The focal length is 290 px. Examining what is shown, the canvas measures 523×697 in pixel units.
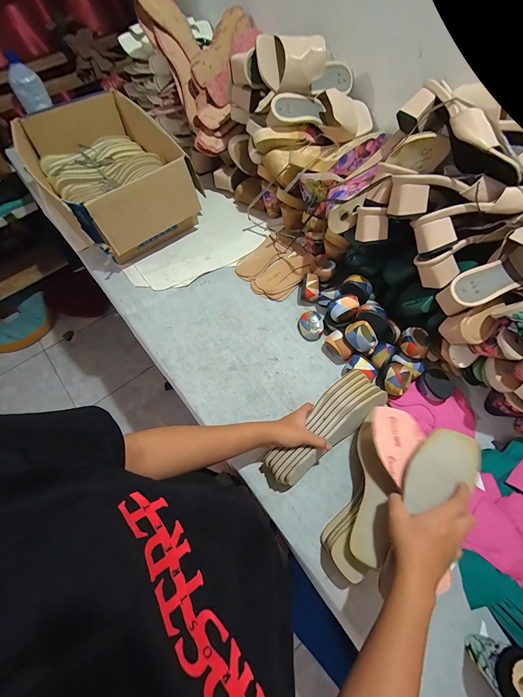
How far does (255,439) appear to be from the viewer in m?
0.443

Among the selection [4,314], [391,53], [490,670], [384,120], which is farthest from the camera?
[4,314]

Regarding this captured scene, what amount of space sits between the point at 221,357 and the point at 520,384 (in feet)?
1.782

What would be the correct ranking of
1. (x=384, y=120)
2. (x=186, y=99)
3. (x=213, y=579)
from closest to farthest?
1. (x=213, y=579)
2. (x=384, y=120)
3. (x=186, y=99)

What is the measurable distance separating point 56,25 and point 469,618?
1.802 metres

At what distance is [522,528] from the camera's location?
47.9 cm

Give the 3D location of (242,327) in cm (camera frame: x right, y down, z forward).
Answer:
(-4.4, -4.8, 65.9)

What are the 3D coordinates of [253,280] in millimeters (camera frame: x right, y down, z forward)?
(-20, -167, 710)

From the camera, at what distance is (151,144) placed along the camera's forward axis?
30.46 inches

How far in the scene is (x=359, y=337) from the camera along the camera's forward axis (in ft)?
1.852

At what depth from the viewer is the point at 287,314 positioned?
67.6 centimetres

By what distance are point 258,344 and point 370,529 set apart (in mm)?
389

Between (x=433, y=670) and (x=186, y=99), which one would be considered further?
(x=186, y=99)

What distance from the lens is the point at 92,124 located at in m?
0.738

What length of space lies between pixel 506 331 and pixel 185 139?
0.959 meters

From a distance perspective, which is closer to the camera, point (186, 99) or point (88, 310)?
point (186, 99)

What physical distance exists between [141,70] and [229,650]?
1.232m

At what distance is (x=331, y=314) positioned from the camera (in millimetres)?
604

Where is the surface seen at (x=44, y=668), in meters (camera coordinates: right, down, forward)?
(-0.093, 0.138, 0.125)

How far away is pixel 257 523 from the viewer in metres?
0.331

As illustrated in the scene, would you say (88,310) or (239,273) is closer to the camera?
(239,273)

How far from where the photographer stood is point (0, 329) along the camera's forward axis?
4.451 feet

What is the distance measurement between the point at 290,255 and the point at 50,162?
612 millimetres
